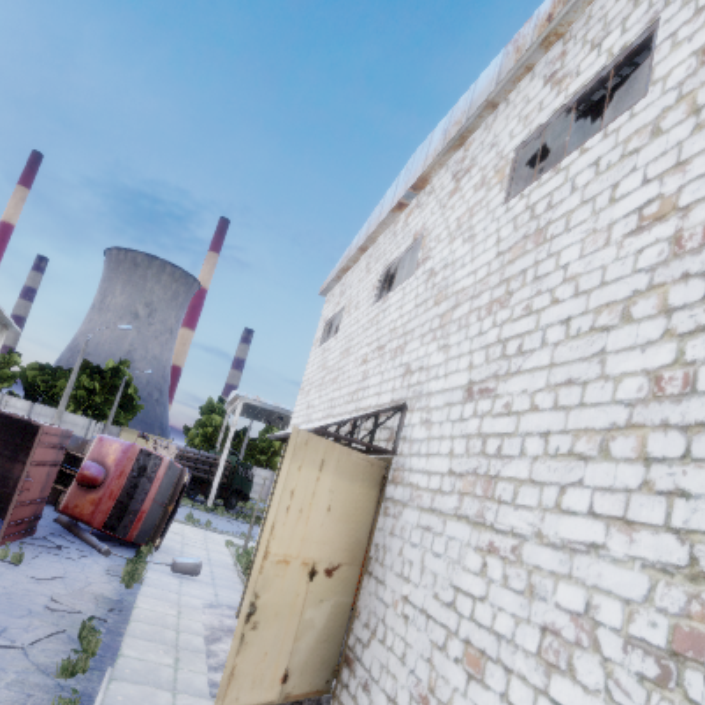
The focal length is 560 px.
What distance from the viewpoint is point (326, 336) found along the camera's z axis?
21.3m

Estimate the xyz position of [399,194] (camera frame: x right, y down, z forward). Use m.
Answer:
(1.17, -4.09, 14.71)

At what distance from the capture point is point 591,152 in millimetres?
6982

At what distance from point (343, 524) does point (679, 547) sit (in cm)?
576

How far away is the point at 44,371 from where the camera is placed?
54.7 meters

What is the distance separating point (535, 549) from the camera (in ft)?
18.3

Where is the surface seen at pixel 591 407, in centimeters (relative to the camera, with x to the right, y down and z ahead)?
(223, 51, 549)

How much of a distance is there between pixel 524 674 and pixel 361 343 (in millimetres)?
10291

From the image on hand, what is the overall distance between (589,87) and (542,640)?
21.8ft

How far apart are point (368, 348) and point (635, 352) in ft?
29.8

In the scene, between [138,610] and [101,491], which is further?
[101,491]

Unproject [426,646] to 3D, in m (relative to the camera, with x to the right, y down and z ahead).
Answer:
(0.87, 3.57, 6.91)

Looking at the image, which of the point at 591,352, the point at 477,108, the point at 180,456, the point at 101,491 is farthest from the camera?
the point at 180,456

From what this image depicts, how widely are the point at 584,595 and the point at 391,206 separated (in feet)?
39.5

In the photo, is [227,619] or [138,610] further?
[227,619]

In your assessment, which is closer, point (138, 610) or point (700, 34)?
point (700, 34)

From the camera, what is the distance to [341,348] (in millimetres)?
16978

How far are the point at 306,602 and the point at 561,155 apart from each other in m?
10.1

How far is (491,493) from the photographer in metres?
6.64

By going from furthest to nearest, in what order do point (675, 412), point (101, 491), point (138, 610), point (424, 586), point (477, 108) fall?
point (101, 491) → point (138, 610) → point (477, 108) → point (424, 586) → point (675, 412)

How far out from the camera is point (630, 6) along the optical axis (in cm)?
723

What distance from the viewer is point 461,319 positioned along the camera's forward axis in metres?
9.09

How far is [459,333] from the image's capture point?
8.98 meters
